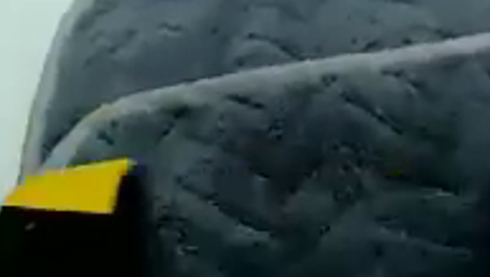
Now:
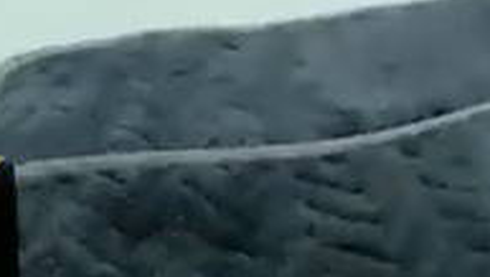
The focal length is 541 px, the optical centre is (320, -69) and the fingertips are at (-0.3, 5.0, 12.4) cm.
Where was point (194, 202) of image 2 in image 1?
[363, 124]
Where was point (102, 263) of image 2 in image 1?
[244, 226]
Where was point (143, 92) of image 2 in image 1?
out of view
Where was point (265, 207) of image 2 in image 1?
[460, 120]
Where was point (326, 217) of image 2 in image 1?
out of view
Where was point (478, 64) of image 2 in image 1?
out of view
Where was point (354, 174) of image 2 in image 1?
out of view
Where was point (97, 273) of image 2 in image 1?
[239, 243]
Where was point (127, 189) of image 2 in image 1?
[268, 117]
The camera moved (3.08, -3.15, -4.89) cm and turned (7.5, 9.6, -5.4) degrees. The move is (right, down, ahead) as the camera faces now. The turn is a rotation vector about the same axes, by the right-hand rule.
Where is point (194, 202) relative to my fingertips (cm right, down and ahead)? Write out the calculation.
Match in image 1: (363, 124)
Lens distortion: too large to triangulate
Estimated depth ≈ 18.7 cm
Right of the camera ≈ -4.9 cm
Down from the camera ≈ 10.5 cm
Offset = (right, down, depth) - fingertips = (-4.9, 10.5, 18.7) - (-0.3, 5.0, 12.4) = (-4.6, 5.5, 6.3) cm
Between the fingers? no
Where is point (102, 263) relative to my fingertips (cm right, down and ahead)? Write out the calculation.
Match in image 1: (244, 226)
Lens distortion: too large to triangulate
Estimated depth ≈ 14.9 cm
Right of the camera ≈ -7.5 cm
Down from the camera ≈ 11.4 cm
Offset = (right, down, depth) - fingertips = (-7.5, 11.4, 14.9) - (-0.3, 5.0, 12.4) = (-7.2, 6.4, 2.5) cm
Between the fingers? no
